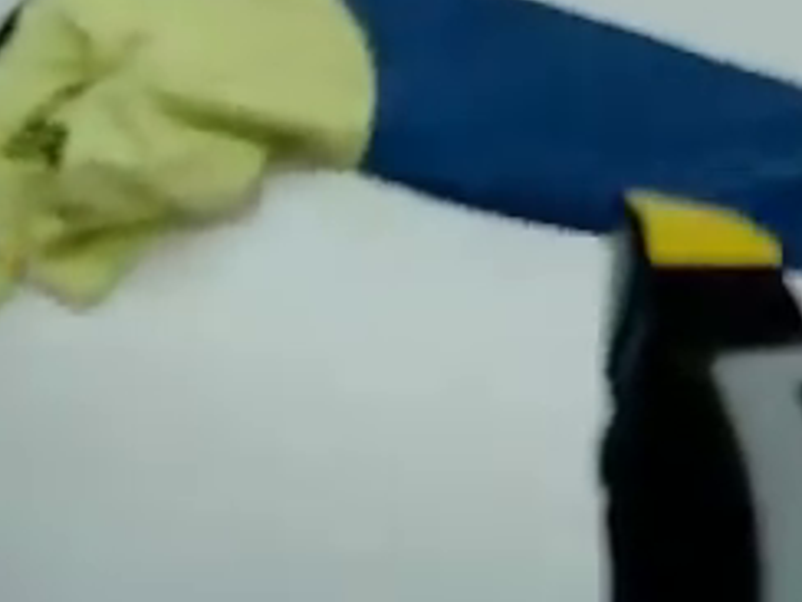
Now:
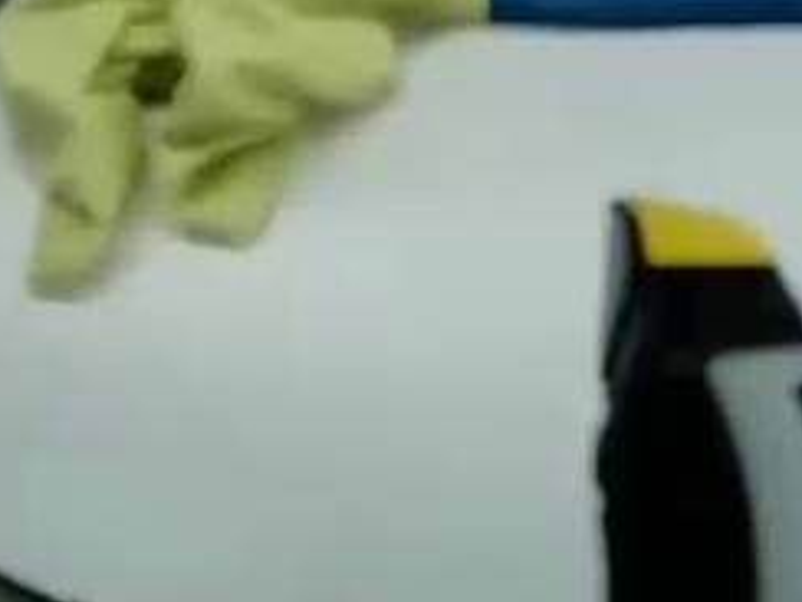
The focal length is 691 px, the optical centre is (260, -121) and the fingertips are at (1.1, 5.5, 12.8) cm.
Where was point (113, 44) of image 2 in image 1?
[40, 111]
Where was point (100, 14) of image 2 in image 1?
[36, 80]
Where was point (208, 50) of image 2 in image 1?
[77, 142]
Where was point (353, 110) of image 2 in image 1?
[208, 221]
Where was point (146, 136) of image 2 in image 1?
[38, 200]
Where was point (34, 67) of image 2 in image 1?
out of view
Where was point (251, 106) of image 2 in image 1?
[105, 198]
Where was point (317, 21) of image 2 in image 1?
[198, 132]
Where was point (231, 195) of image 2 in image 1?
[82, 268]
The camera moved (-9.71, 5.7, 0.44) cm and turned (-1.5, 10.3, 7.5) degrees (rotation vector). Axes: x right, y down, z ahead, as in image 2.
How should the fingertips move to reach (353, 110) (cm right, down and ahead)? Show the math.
In image 1: (208, 221)
Lens distortion: significant, but it mostly cancels in the depth
With the camera's turn undone = (208, 221) rotated by (1.5, -10.3, -7.5) degrees = (127, 219)
Disparity in x = 127 − 353 = -226 px
Pixels from centre = 127 − 260 = -133 px
Depth = (focal length × move right − pixels from centre × move ahead) ÷ disparity = (691 × (-9.71) − (-133) × 0.44) ÷ (-226) = (-6709.61 − (-58.52)) ÷ (-226) = -6651.09 ÷ (-226) = 29.4 cm
Right of the camera ≈ 4.1 cm
Down from the camera ≈ 10.3 cm
Offset = (right, down, depth) − fingertips = (4.1, 10.3, 29.4) − (1.1, 5.5, 12.8) = (3.0, 4.8, 16.6) cm
Would closing now pinch that exact spot? no
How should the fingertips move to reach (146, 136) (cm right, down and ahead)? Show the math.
In image 1: (38, 200)
Lens distortion: too large to triangulate
Estimated depth ≈ 30.6 cm
Right of the camera ≈ -5.4 cm
Down from the camera ≈ 12.1 cm
Offset = (right, down, depth) − fingertips = (-5.4, 12.1, 30.6) − (1.1, 5.5, 12.8) = (-6.5, 6.6, 17.8) cm
Would closing now pinch that exact spot? no
